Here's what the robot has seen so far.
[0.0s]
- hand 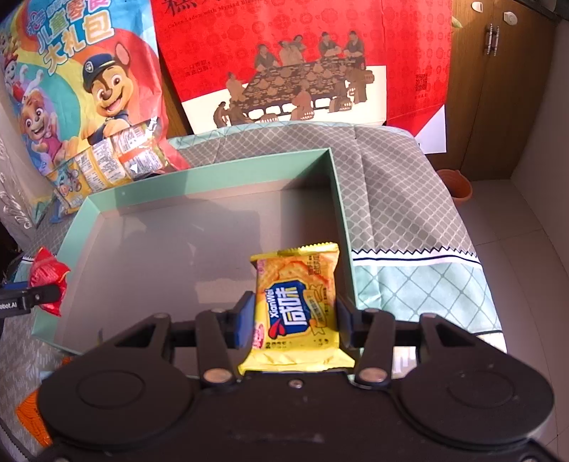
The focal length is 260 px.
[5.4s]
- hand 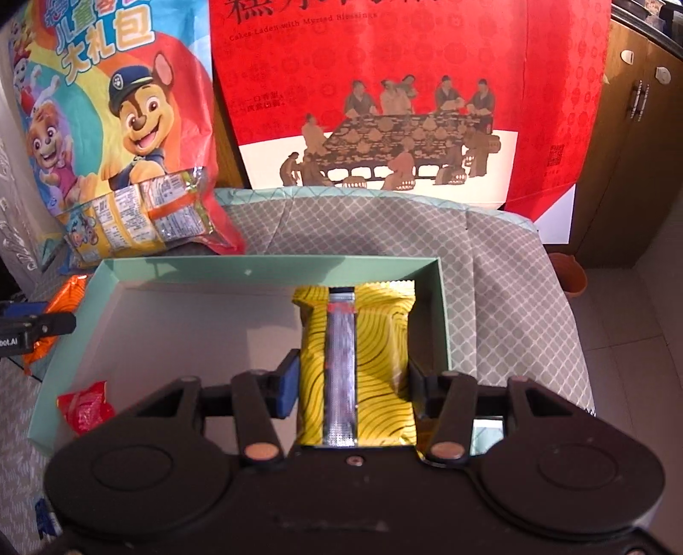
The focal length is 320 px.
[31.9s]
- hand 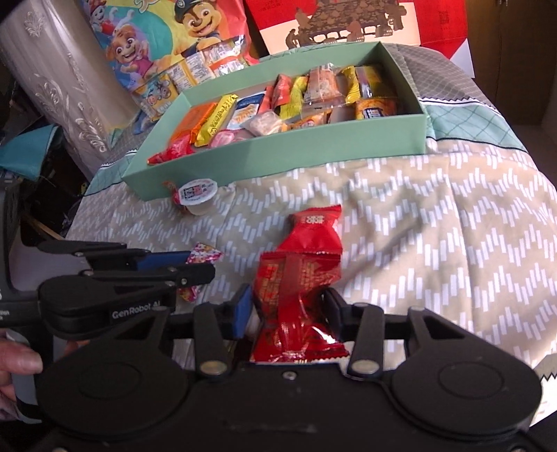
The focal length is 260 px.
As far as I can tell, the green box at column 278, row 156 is 25.3 cm from the camera.
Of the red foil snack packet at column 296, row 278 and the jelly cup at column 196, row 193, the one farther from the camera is the jelly cup.
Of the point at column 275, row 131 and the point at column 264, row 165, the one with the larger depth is the point at column 275, row 131.
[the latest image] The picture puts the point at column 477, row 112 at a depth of 24.4 cm.
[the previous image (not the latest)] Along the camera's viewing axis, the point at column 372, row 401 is 11.9 cm out.
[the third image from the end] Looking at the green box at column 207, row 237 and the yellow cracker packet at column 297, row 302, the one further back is the green box.
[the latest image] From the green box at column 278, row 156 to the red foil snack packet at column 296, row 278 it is 15.2 cm.
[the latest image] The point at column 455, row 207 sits 19.4 cm from the camera.
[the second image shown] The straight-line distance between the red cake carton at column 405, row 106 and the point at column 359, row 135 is 6.5 cm.
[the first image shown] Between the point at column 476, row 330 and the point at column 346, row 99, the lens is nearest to the point at column 476, row 330.
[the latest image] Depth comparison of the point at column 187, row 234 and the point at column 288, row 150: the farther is the point at column 187, row 234.
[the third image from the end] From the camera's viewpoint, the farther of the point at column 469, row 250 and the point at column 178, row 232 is the point at column 178, row 232.
